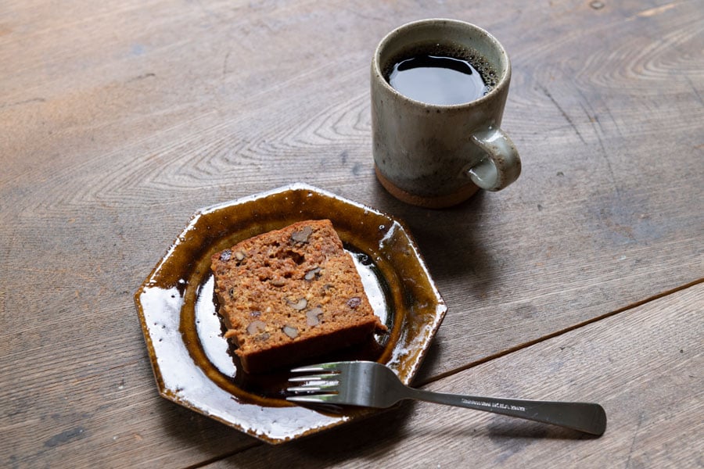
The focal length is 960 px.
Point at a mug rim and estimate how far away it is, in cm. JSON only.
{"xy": [456, 23], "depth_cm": 59.5}
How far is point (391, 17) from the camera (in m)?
0.745
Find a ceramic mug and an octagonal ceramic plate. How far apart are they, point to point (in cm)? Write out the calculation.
Ceramic mug: at (437, 130), depth: about 56.0 cm
Octagonal ceramic plate: at (200, 327), depth: about 54.5 cm
Offset across the image: about 17.8 cm
Depth offset = 56.0 - 54.5 = 1.5 cm
Distance = sqrt(offset across the image^2 + depth offset^2) = sqrt(17.8^2 + 1.5^2) = 17.9 cm
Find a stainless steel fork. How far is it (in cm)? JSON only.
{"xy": [392, 392], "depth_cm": 51.1}
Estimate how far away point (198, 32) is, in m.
0.728
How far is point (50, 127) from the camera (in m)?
0.656
